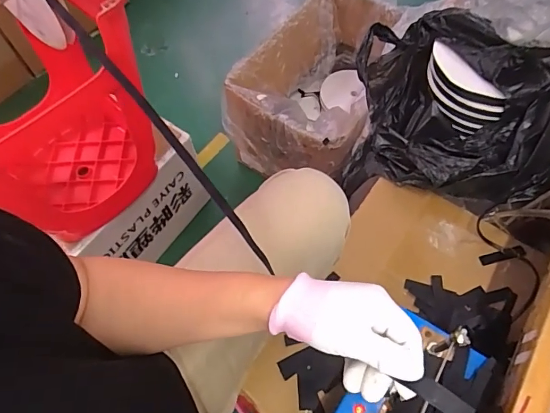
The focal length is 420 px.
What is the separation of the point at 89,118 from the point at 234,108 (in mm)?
341

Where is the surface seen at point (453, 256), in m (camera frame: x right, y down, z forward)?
(0.275, 0.078, 0.646)

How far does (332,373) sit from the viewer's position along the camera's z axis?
0.565 metres

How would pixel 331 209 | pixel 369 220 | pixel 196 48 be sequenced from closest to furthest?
pixel 331 209 → pixel 369 220 → pixel 196 48

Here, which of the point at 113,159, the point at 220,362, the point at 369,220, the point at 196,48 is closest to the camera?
the point at 220,362

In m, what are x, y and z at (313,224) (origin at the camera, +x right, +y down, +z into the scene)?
(0.050, 0.023, 0.542)

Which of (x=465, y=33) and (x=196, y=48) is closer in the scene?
(x=465, y=33)

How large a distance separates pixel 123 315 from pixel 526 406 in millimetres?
350

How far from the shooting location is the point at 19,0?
66.6cm

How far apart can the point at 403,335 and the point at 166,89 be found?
138.1cm

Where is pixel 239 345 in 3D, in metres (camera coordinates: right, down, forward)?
(-0.041, 0.163, 0.498)

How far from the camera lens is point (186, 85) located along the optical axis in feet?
4.962

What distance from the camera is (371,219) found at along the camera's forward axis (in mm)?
676

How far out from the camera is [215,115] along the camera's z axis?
1.493m

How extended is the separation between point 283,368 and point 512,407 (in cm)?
29.2

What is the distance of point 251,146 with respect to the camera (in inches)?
44.34

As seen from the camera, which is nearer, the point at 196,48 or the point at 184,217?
the point at 184,217

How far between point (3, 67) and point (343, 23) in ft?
3.663

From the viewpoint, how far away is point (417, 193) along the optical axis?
695 millimetres

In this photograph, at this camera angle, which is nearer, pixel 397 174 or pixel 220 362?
pixel 220 362

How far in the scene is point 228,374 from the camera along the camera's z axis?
49.8cm

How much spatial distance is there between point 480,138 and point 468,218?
5.55 inches

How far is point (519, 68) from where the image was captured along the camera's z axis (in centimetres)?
66.4
